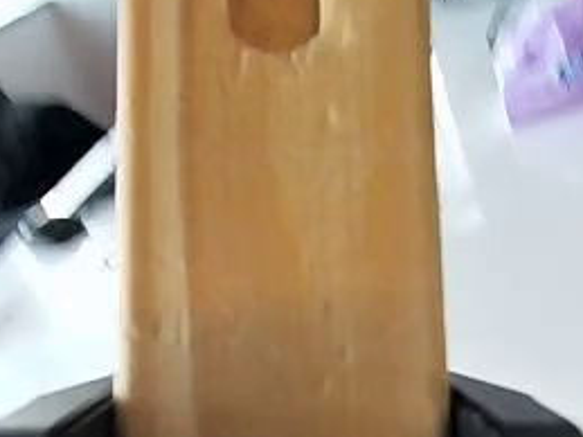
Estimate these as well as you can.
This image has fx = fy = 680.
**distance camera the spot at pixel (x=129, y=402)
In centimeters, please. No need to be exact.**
8 cm or so.

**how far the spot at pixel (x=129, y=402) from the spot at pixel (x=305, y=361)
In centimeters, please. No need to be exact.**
approx 2 cm

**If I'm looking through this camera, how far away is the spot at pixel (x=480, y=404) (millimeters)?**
Somewhere near 76 mm.

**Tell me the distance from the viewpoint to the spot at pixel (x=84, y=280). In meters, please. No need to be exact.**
I'd estimate 0.74 m.

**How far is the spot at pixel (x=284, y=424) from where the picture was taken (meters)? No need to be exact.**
It's roughly 0.08 m from the lens.

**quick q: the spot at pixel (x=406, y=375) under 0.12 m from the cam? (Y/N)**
Y

